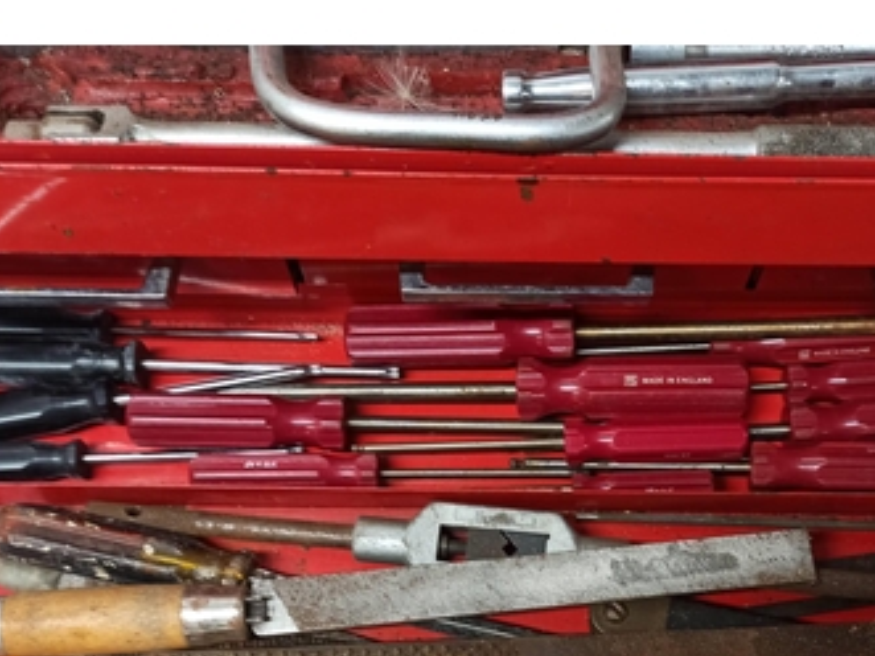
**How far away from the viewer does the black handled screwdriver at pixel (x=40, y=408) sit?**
24.1 inches

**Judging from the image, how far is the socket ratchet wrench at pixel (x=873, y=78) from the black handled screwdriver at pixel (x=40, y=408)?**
14.5 inches

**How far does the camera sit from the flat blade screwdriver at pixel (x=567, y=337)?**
24.0 inches

